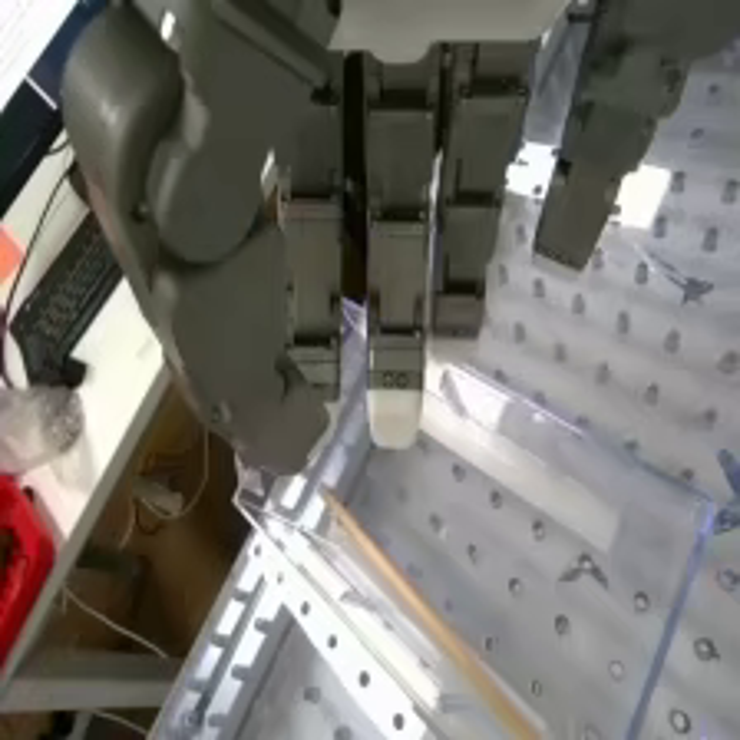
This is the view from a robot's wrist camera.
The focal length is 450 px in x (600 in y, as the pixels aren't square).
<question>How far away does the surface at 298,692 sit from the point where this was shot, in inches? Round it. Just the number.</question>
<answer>11</answer>
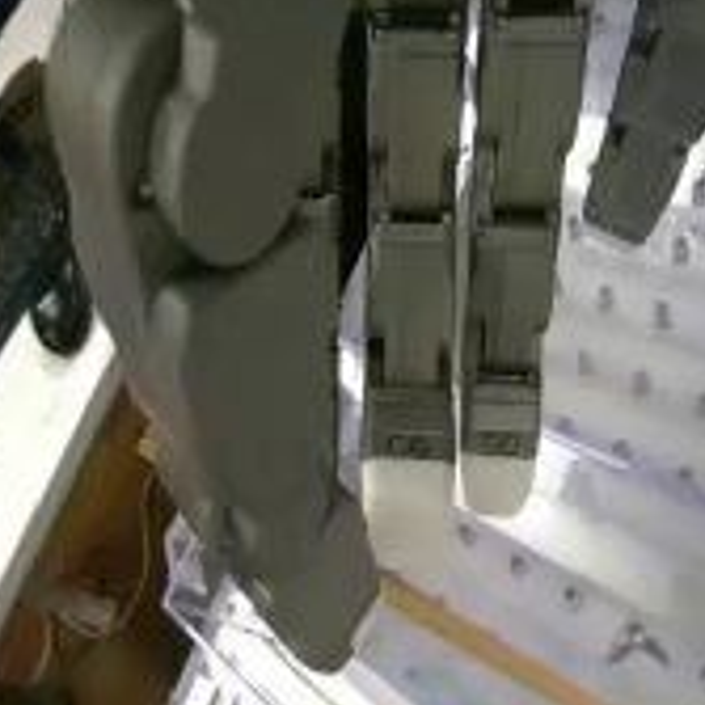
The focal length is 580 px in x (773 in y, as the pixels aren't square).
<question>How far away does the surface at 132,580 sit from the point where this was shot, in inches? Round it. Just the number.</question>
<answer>56</answer>
